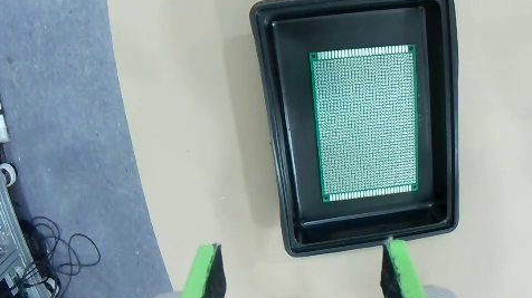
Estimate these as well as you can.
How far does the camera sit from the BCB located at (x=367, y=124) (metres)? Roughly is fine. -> Looks like 0.30 m.
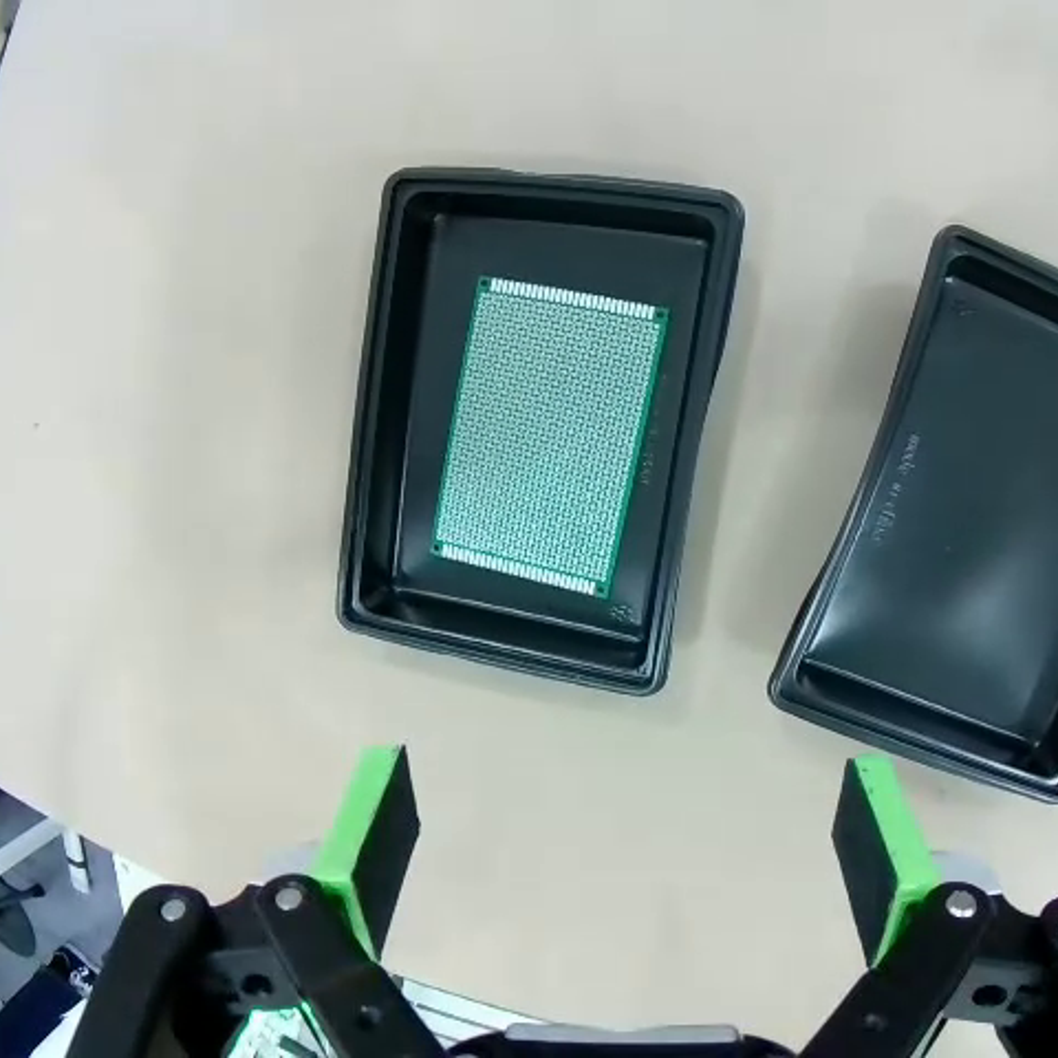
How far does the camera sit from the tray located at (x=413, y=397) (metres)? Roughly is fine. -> Looks like 0.32 m.
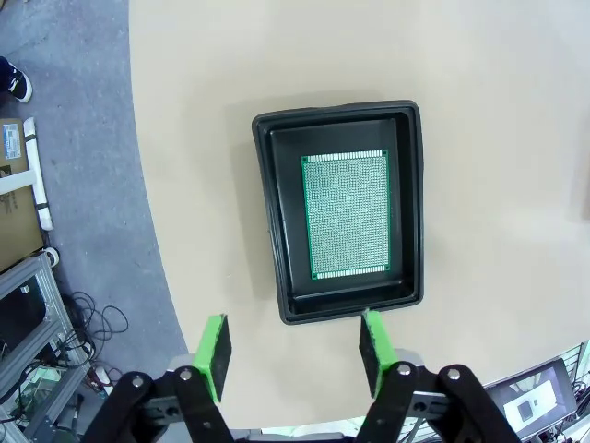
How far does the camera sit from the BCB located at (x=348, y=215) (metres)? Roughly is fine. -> Looks like 0.30 m.
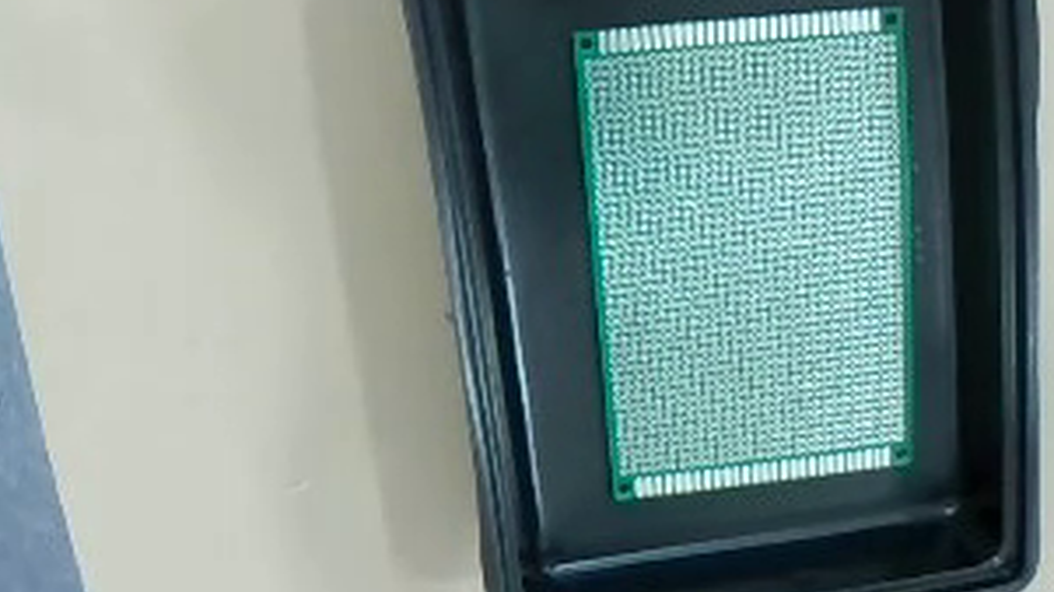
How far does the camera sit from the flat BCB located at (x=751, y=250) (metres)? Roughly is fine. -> Looks like 0.30 m.
